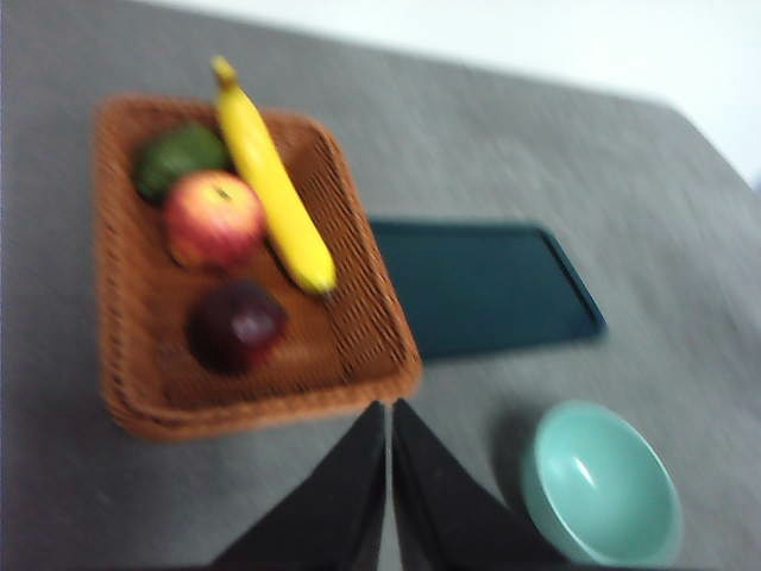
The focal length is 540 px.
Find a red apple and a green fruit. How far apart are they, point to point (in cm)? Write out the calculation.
Red apple: at (212, 217), depth: about 37.4 cm
Green fruit: at (178, 156), depth: about 41.2 cm
Difference across the image: about 6.3 cm
Depth difference = 41.2 - 37.4 = 3.8 cm
Distance = sqrt(difference across the image^2 + depth difference^2) = sqrt(6.3^2 + 3.8^2) = 7.4 cm
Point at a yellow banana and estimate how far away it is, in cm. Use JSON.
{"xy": [270, 186], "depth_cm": 43.7}
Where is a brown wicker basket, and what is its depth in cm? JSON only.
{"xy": [137, 399], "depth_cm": 29.3}
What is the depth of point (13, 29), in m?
0.518
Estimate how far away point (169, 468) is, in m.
0.337
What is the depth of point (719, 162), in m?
1.022
